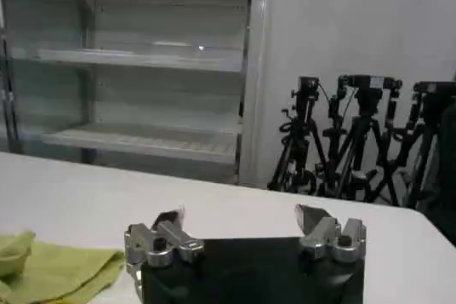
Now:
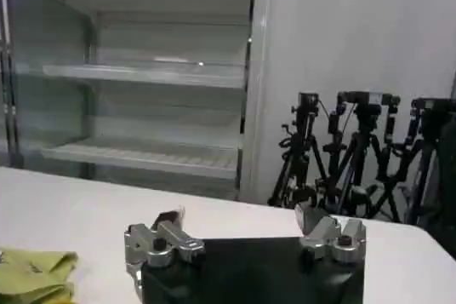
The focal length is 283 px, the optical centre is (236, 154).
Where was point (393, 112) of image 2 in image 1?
[394, 96]
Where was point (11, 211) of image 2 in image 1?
[11, 196]
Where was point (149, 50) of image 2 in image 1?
[147, 34]
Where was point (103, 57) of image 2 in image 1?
[100, 41]
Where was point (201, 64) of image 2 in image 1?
[200, 47]
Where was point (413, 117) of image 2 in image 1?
[415, 102]
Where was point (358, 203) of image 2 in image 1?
[357, 188]
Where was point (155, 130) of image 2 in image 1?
[154, 116]
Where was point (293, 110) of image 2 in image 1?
[293, 94]
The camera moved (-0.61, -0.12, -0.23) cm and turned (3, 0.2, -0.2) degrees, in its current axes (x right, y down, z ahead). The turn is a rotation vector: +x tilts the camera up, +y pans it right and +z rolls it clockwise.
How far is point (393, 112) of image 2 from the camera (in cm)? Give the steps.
Match in image 1: (394, 96)
Lens distortion: small
Corrected for the turn = (394, 96) rotated by (-3, -0.2, 0.2) degrees = (391, 112)
Shift in x = 391 - 393 = -2 px, too small to triangulate
Estimated depth ≈ 125.3 cm
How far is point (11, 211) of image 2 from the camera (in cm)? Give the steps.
Match in image 1: (11, 196)
Lens distortion: small
Corrected for the turn = (11, 196) rotated by (-3, -0.2, 0.2) degrees = (7, 211)
Shift in x = 7 - 11 = -4 px, too small to triangulate
Estimated depth ≈ 54.5 cm
